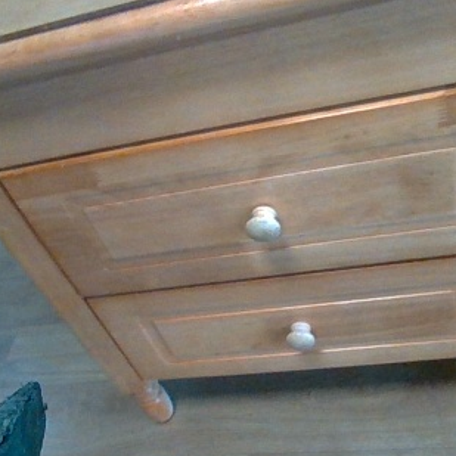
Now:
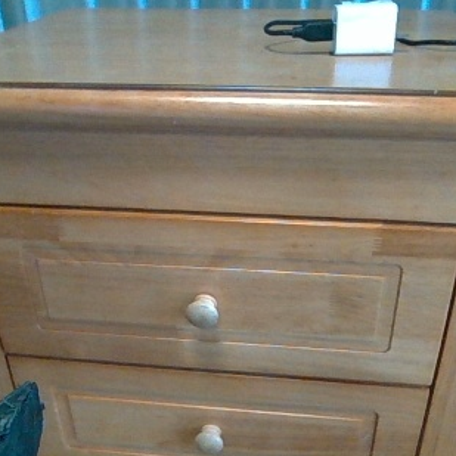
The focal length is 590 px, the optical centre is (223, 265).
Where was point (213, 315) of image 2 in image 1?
[274, 227]
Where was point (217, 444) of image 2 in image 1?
[308, 341]
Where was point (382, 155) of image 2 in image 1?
[432, 12]
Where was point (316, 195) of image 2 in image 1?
[360, 76]
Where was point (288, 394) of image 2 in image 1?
[372, 281]
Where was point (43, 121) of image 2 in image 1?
[40, 72]
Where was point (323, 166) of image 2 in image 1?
[362, 41]
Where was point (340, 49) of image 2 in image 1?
out of view
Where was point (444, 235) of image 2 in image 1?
out of view
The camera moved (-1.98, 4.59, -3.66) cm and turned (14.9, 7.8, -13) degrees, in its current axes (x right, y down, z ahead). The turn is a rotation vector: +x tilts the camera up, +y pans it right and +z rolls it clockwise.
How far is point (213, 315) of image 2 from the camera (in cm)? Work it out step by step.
In image 1: (274, 227)
Lens distortion: small
With the camera's turn undone = (274, 227) rotated by (-14.9, -7.8, 13) degrees = (184, 384)
Parallax in y = 384 - 315 = 69 px
Pixels from centre = 384 - 265 = 119 px
Depth = (focal length * move down - pixels from centre * move ahead) / parallax = (590 * 4.59 - 119 * (-3.66)) / 69 = (2708.1 - (-435.54)) / 69 = 3143.64 / 69 = 45.6 cm
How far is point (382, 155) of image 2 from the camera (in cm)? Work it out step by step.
In image 1: (432, 12)
Lens distortion: small
With the camera's turn undone = (432, 12) rotated by (-14.9, -7.8, 13) degrees = (365, 222)
Parallax in y = 222 - 155 = 67 px
Pixels from centre = 222 - 265 = -43 px
Depth = (focal length * move down - pixels from centre * move ahead) / parallax = (590 * 4.59 - (-43) * (-3.66)) / 67 = (2708.1 - 157.38) / 67 = 2550.72 / 67 = 38.1 cm
